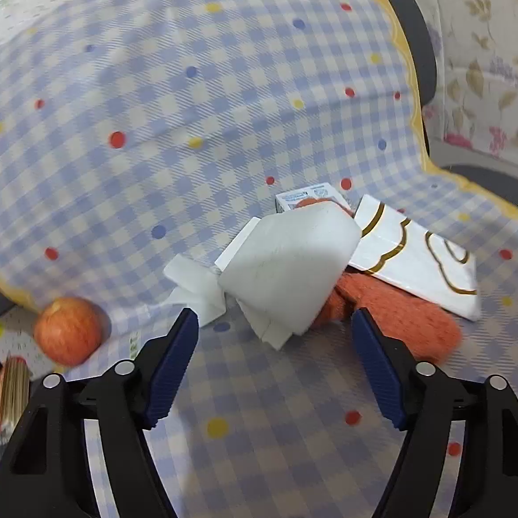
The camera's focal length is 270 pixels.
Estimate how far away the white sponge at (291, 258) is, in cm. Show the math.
True size ≈ 6.8 cm
Edge pixels: (258, 310), (327, 202)
Size in the image = √((327 − 258)² + (310 − 202)²) = 128 px
Distance from the camera = focal length × true size / size in the image = 270 × 6.8 / 128 = 14.3 cm
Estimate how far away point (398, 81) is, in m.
0.285
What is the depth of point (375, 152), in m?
0.322
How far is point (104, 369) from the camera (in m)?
0.205
